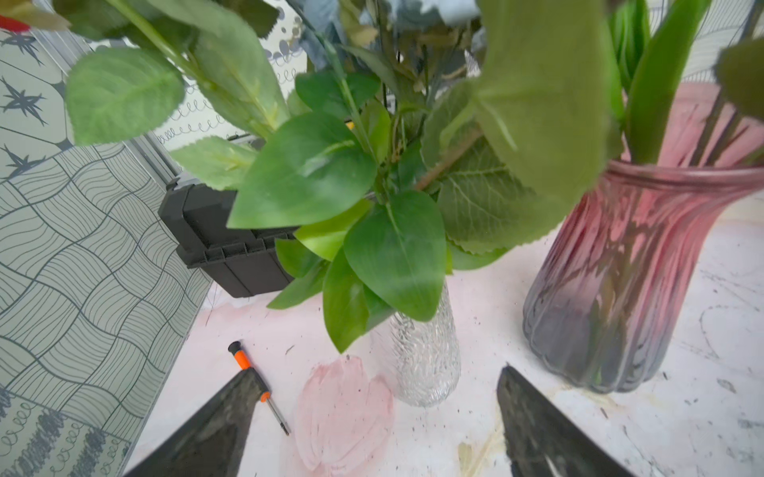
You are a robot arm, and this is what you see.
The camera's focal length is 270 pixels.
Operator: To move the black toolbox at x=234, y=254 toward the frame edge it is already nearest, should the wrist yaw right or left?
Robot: right
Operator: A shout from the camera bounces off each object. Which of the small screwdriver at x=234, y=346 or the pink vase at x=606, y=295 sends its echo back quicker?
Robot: the pink vase
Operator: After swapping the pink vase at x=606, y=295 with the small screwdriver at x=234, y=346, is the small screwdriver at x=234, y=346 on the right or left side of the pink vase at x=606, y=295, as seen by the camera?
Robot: right
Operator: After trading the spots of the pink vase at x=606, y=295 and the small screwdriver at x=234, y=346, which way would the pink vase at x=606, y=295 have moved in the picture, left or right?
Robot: left
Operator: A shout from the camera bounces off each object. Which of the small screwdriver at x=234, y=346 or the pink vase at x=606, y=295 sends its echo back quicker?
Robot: the pink vase
